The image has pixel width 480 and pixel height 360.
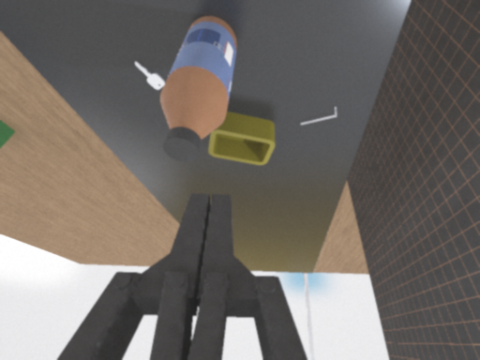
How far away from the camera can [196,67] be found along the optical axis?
0.677ft

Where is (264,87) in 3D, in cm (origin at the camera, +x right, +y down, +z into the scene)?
(3.6, -14.0, 34.0)

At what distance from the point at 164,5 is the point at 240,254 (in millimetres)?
952

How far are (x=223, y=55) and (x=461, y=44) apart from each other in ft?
2.119

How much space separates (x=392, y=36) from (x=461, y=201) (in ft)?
1.664

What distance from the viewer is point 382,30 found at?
0.269 meters

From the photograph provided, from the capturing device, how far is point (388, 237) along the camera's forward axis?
94.9cm

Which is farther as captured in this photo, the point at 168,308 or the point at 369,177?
the point at 369,177

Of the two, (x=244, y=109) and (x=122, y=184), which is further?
(x=122, y=184)

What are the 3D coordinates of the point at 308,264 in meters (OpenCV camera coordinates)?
(0.332, 0.409, 1.097)

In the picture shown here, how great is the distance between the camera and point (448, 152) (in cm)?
59.4

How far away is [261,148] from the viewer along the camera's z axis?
0.432 metres

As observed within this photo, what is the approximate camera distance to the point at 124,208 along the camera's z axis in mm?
2530

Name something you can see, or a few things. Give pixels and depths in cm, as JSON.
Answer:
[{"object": "hex key", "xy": [323, 118], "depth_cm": 37.7}, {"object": "tray", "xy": [241, 145], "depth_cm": 42.7}, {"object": "bottle", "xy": [198, 88], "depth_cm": 19.7}]

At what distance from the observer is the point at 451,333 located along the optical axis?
606 millimetres

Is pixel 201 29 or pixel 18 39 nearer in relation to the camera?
pixel 201 29

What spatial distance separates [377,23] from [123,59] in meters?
0.330

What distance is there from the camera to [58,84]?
0.364 metres
